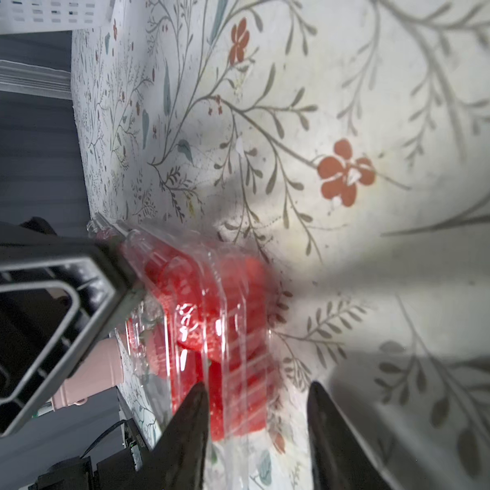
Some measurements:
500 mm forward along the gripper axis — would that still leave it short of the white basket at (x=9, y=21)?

no

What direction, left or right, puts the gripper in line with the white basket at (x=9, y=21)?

left

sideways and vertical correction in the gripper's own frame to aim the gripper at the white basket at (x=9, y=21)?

220 mm to the left, 141 mm up

